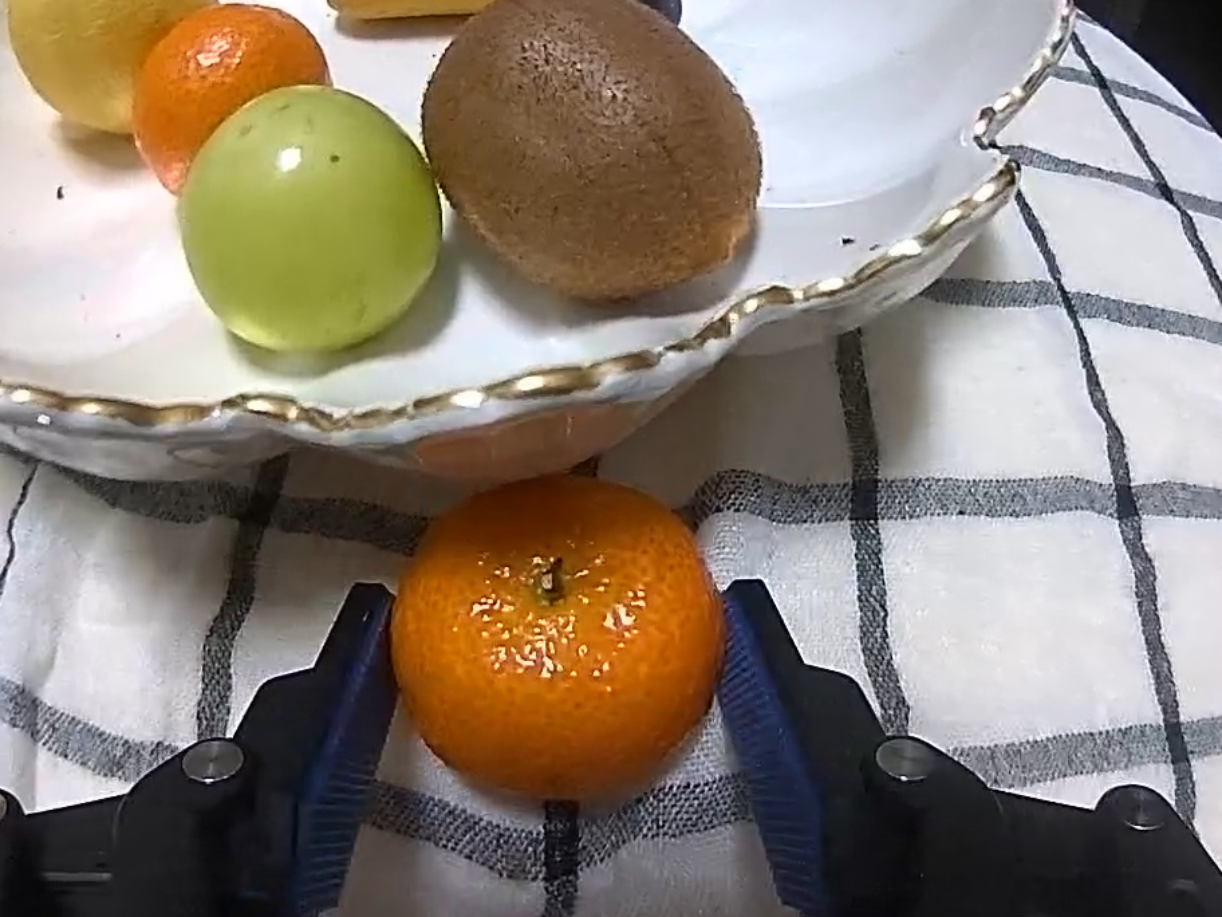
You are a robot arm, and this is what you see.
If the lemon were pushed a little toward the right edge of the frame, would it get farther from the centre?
no

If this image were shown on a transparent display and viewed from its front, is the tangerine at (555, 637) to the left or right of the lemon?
right

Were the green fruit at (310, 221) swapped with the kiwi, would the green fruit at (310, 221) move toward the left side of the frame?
no

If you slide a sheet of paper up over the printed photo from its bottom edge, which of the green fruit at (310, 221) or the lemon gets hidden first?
the green fruit

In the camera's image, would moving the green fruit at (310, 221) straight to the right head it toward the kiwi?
yes

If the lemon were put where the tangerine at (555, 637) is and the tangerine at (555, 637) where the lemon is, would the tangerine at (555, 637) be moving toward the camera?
no

